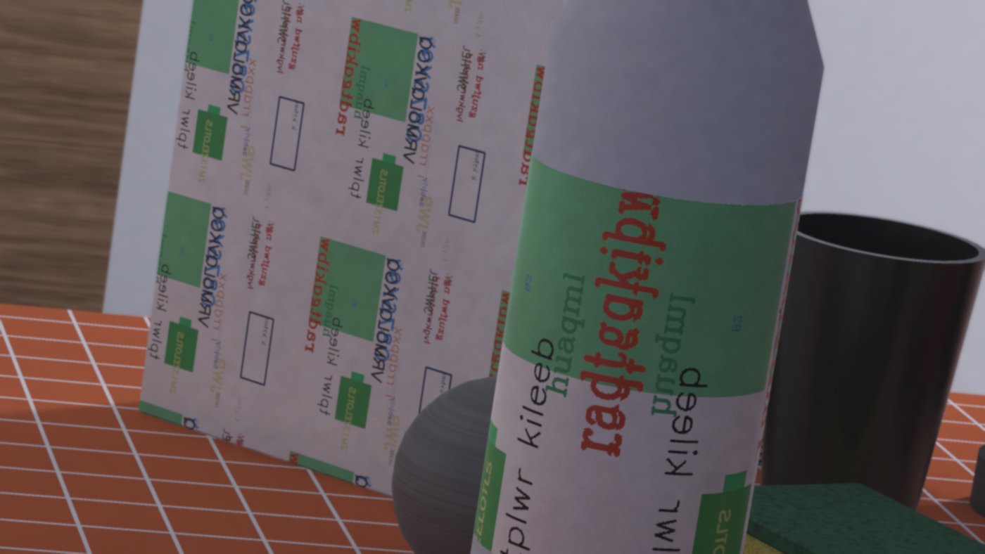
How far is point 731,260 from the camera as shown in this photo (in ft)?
3.459

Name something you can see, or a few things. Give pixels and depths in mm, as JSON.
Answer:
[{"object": "cup", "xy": [867, 352], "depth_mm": 1235}]

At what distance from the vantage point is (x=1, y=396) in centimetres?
132.8

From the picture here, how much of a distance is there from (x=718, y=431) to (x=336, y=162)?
250mm

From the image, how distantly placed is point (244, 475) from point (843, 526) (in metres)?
0.215

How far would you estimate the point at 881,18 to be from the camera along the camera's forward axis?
397.4 centimetres

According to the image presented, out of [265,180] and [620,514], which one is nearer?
[620,514]

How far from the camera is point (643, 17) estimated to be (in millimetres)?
1044

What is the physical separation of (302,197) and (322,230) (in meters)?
0.013

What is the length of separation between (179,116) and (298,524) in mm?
161

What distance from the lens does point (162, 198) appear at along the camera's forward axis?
417.5 cm

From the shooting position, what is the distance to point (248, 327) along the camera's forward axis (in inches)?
51.31

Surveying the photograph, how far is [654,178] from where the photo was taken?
1.045 metres

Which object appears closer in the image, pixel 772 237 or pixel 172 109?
pixel 772 237

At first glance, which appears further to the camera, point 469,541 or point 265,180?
point 265,180

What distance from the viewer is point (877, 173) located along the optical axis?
13.134 ft

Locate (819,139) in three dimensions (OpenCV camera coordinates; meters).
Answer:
(0.335, -0.141, 4.010)

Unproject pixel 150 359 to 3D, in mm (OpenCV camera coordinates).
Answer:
(-116, 28, 1329)
